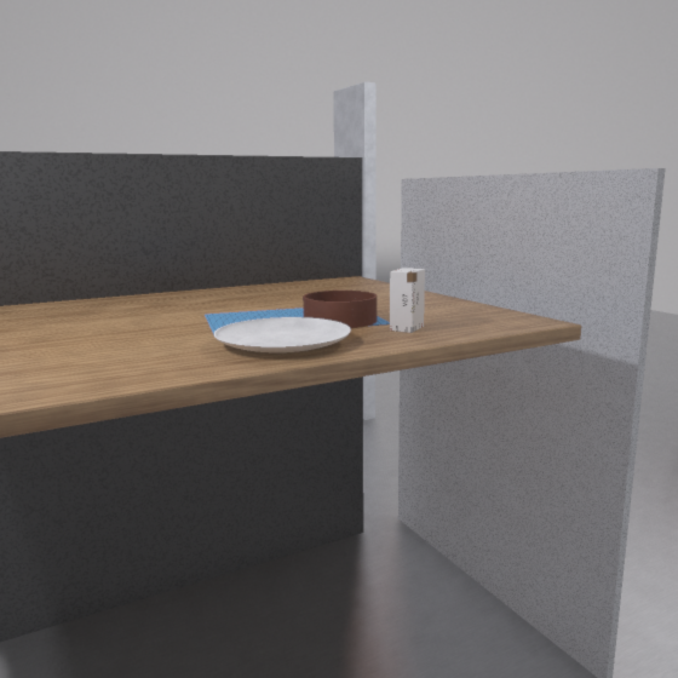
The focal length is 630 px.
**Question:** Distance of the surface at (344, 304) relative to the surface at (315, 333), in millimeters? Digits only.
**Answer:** 80

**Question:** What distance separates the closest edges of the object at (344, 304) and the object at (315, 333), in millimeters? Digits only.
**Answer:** 14

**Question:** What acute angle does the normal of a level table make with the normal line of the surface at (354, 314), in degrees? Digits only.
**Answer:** 90

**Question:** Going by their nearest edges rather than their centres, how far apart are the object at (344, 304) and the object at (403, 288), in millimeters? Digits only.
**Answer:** 46

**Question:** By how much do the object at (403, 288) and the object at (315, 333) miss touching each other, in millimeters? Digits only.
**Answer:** 89

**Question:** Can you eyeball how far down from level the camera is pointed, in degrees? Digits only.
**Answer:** 13

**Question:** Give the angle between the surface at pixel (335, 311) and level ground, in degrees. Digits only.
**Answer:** 90

